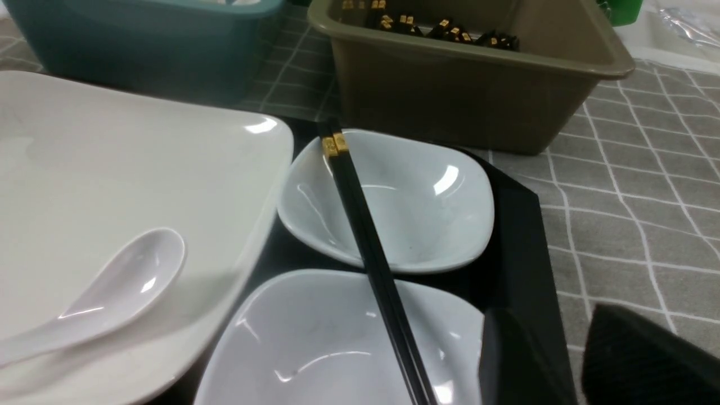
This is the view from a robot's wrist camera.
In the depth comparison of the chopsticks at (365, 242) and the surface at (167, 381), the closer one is the surface at (167, 381).
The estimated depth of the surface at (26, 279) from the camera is 10.3 inches.
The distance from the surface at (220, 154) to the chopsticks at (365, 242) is 5.5 inches.
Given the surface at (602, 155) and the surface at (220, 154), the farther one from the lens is the surface at (602, 155).
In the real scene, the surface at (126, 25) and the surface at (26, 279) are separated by 7.5 inches, point to point.
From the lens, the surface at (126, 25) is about 14.1 inches away.
